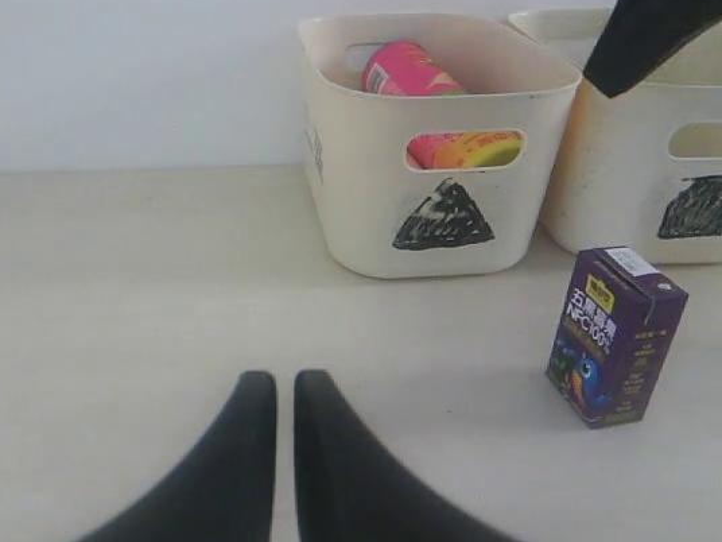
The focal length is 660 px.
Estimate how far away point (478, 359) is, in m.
0.424
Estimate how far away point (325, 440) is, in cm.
8.9
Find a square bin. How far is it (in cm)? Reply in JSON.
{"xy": [369, 196], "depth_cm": 45.7}
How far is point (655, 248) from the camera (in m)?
0.499
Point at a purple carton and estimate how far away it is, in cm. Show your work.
Position in the image: (621, 314)
Endpoints: (583, 419), (639, 257)
Size in the image = √((639 - 583)² + (419 - 257)²) = 171 px
Real size ≈ 9.6 cm
Depth = focal length · real size / size in the image = 660 · 9.6 / 171 = 37.1 cm
